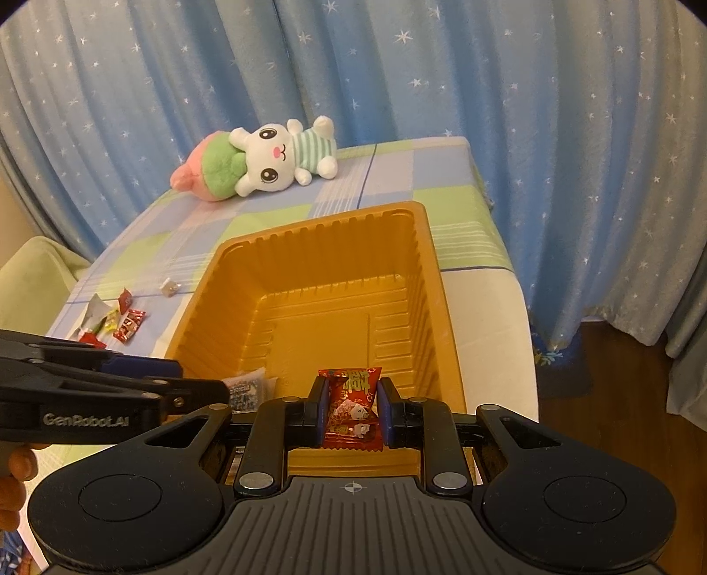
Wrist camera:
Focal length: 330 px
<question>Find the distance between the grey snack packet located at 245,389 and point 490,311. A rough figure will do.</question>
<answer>21 cm</answer>
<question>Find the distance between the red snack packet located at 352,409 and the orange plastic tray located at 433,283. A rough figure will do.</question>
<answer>12 cm</answer>
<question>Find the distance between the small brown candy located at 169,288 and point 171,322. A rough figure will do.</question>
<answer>7 cm</answer>
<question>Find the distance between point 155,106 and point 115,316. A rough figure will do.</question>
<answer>63 cm</answer>
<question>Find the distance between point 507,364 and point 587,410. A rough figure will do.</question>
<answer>91 cm</answer>
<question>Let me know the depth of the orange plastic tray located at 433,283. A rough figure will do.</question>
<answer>22 cm</answer>
